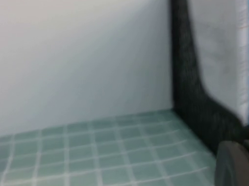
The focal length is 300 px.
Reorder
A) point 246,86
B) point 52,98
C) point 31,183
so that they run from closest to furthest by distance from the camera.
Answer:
point 246,86, point 31,183, point 52,98

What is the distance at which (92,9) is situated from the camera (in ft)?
1.769

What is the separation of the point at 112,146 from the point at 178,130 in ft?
0.434

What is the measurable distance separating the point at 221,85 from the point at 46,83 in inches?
12.76

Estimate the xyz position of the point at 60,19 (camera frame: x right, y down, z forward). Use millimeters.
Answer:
(-114, -132, 533)

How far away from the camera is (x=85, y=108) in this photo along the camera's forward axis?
615 millimetres

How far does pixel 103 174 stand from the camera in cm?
46.6

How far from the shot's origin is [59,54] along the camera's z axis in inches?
21.94

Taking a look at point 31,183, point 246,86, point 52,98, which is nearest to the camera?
point 246,86

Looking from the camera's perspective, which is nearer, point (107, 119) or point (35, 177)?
point (35, 177)

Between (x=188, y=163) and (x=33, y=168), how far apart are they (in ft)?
0.823

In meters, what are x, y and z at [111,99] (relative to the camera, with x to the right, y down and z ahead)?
(-0.026, 0.013, 0.622)

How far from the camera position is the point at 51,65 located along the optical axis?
56.2cm

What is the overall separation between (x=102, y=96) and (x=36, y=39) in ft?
0.563

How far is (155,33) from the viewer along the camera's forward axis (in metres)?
0.587

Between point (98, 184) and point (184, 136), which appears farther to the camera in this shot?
point (184, 136)

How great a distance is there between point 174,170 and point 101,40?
0.273 m

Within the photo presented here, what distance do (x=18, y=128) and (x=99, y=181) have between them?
23.2cm

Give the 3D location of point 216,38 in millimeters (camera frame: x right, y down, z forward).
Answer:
(126, -74, 406)

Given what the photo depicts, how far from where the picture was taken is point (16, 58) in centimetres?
54.2

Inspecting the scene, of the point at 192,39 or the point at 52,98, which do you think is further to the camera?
the point at 52,98

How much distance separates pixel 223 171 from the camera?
10.6cm

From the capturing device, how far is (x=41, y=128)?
61.0 centimetres
